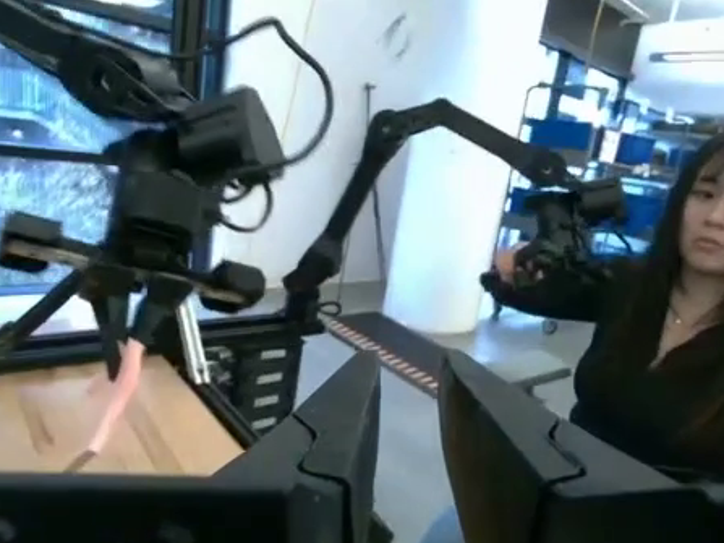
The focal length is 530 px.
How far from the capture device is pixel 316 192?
3431mm

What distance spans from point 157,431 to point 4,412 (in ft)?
0.574

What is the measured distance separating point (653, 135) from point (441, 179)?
2.233m

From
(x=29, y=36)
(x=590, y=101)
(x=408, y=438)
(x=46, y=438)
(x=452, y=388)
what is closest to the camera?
(x=452, y=388)

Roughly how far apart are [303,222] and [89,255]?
3.088 m

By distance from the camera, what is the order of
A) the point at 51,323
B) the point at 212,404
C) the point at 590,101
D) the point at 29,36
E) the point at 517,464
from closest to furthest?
the point at 517,464 < the point at 29,36 < the point at 212,404 < the point at 51,323 < the point at 590,101

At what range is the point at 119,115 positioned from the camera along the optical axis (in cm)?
42.8

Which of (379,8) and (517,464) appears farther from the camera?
(379,8)

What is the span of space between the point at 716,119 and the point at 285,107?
3.514 m

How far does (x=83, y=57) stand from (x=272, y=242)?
9.629 feet

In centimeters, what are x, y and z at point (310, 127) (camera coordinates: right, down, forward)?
(-31.6, -87.5, 320.0)

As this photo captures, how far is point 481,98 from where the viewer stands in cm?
339.9

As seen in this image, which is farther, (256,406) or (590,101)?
(590,101)

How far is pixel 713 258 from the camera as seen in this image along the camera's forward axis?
0.765m

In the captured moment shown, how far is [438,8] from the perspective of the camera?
333.3 cm

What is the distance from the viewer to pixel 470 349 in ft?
11.231

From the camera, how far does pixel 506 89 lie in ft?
11.132

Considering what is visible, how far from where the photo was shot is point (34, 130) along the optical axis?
2.656m

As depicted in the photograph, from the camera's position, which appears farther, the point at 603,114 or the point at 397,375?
the point at 603,114

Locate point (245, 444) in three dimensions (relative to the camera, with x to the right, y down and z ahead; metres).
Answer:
(-0.136, 0.202, 0.607)

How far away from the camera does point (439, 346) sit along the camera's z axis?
3580mm

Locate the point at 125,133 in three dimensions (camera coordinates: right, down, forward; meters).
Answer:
(-0.199, -0.115, 0.439)

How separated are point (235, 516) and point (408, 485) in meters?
2.181
